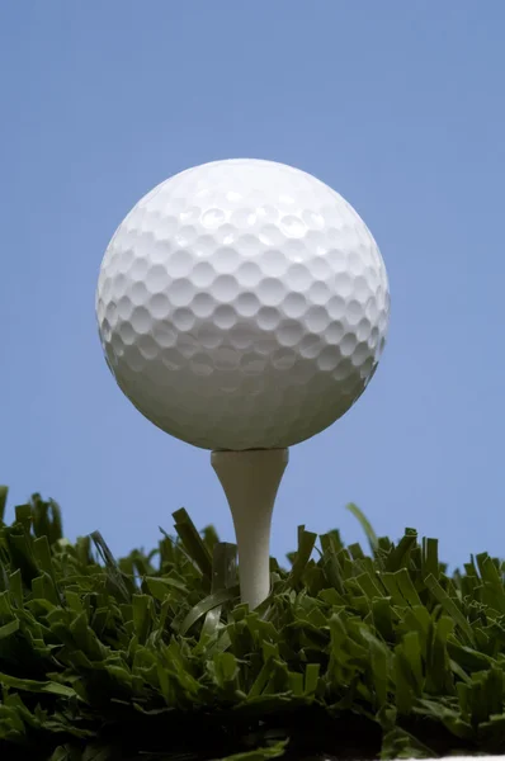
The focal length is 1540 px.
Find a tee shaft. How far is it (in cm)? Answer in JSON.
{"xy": [251, 511], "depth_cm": 22.5}
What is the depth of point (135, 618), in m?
0.216
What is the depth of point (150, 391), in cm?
22.1
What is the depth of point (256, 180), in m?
0.219
